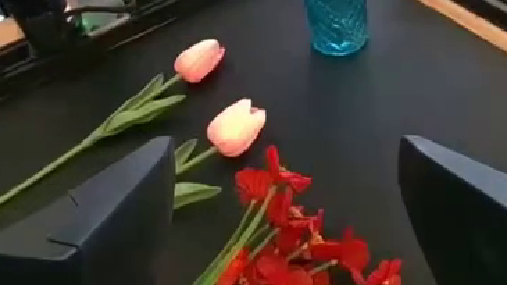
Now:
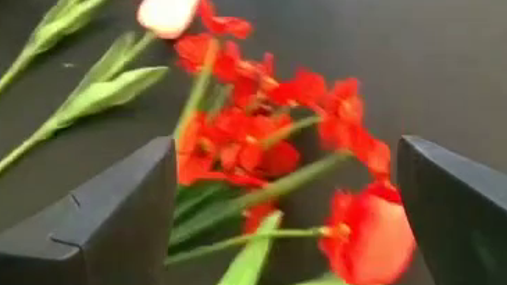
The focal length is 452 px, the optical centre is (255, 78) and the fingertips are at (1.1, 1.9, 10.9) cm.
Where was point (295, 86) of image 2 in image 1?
[340, 248]
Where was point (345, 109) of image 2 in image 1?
out of view
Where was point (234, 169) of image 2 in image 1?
out of view
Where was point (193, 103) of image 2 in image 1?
[240, 238]
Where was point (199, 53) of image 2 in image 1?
[256, 188]
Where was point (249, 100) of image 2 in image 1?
[294, 250]
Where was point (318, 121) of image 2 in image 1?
out of view
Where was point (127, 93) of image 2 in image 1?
[178, 202]
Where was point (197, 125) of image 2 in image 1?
[239, 262]
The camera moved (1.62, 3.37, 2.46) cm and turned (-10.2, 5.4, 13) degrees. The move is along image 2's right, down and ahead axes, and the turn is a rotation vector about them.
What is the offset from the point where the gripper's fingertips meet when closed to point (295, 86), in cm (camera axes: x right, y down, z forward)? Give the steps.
Match in image 1: (340, 248)
Lens distortion: small
Corrected for the turn = (340, 248) rotated by (10.2, -5.4, -13) degrees = (319, 143)
Disparity in y = 143 - 86 = 57 px
Pixels from centre = 143 - 78 = 65 px
Depth = (focal length * move down - pixels from centre * move ahead) / disparity = (452 * 3.37 - 65 * 2.46) / 57 = (1523.24 - 159.9) / 57 = 1363.34 / 57 = 23.9 cm
Right of the camera = (x - centre x) * depth / focal length = (295 - 255) * 23.9 / 452 = 2.1 cm
Down from the camera = (y - centre y) * depth / focal length = (86 - 78) * 23.9 / 452 = 0.4 cm
Offset = (right, down, depth) - fingertips = (2.1, 0.4, 23.9) - (1.1, 1.9, 10.9) = (1.0, -1.5, 13.0) cm
Between the fingers? no
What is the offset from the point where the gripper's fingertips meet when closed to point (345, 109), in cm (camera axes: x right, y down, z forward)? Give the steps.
Match in image 1: out of view, so can't triangulate
Estimated depth: about 21.6 cm
Right of the camera = (x - centre x) * depth / focal length = (345 - 255) * 21.6 / 452 = 4.3 cm
Down from the camera = (y - centre y) * depth / focal length = (109 - 78) * 21.6 / 452 = 1.5 cm
Offset = (right, down, depth) - fingertips = (4.3, 1.5, 21.6) - (1.1, 1.9, 10.9) = (3.2, -0.4, 10.7) cm
Between the fingers? no
